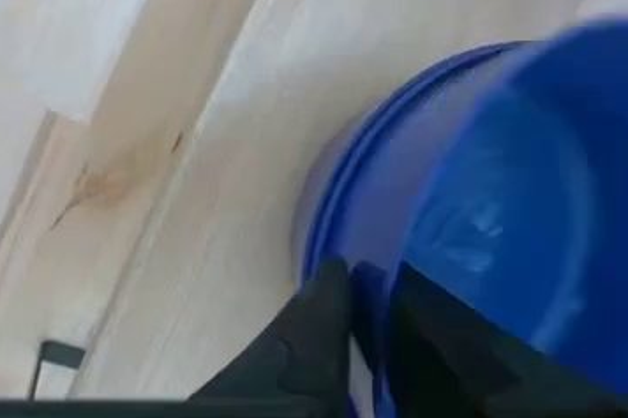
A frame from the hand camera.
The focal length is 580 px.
The approach depth from the fingertips to the blue bowls at pixel (570, 210) is about 52mm.
The left/right gap between the gripper fingers and the blue bowls at pixel (570, 210) measures 64mm to the right.
